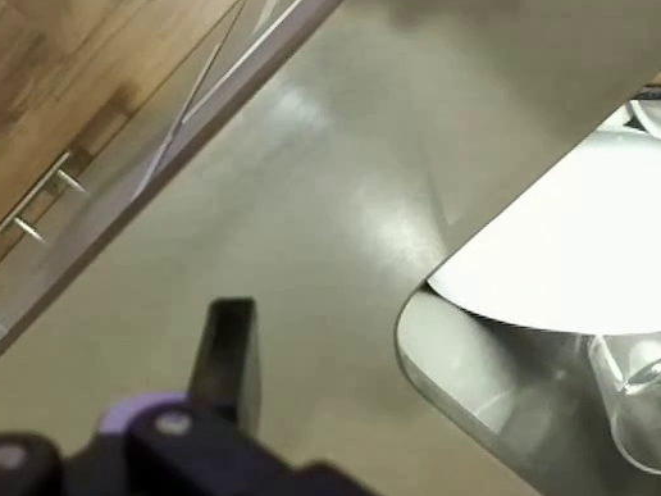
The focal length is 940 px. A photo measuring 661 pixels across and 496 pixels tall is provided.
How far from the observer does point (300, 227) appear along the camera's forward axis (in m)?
0.338

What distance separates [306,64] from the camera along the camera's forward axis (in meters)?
0.313

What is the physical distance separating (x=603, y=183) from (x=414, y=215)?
0.115 metres

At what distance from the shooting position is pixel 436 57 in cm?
31.2

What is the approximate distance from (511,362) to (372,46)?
276 millimetres

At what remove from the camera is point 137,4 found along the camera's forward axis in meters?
1.220

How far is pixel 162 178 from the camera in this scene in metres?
0.343

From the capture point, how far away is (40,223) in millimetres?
1064

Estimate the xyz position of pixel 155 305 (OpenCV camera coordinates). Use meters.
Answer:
(-0.065, 0.022, 0.352)

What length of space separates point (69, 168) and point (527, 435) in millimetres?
926

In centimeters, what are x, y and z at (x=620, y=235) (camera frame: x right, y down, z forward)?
(13.6, -0.6, 44.0)

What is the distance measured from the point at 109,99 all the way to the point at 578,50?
1041 mm

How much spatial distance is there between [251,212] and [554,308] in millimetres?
234

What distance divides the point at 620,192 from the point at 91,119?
996 mm

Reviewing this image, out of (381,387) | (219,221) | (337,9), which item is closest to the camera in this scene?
(337,9)

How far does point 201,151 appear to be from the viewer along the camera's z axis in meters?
0.327

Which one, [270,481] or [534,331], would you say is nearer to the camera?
[270,481]

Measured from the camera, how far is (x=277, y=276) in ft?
1.136

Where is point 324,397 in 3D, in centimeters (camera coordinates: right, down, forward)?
(-0.2, 5.9, 36.7)

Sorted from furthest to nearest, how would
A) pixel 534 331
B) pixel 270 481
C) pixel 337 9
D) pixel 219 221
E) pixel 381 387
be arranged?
pixel 534 331 → pixel 381 387 → pixel 219 221 → pixel 337 9 → pixel 270 481

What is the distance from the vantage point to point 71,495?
0.366ft

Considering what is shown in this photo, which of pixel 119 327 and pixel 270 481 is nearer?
pixel 270 481

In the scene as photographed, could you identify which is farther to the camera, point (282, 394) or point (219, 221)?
point (282, 394)
